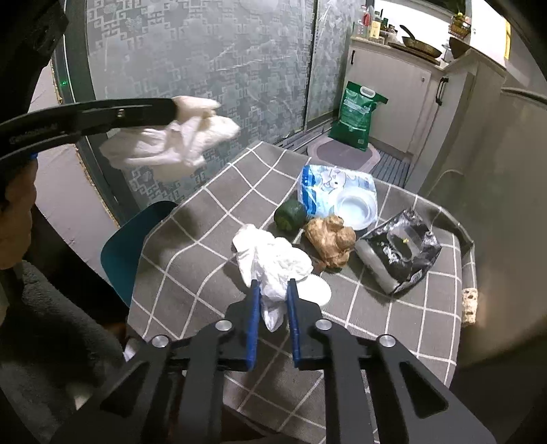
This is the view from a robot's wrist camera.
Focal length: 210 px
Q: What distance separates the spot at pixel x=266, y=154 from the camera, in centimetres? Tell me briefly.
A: Depth: 24 centimeters.
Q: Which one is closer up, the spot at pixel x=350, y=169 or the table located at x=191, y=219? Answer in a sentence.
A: The table located at x=191, y=219 is closest.
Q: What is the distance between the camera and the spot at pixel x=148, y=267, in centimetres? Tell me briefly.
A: Depth: 14 centimeters.
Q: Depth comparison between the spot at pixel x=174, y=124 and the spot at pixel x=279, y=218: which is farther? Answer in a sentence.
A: The spot at pixel x=279, y=218 is deeper.
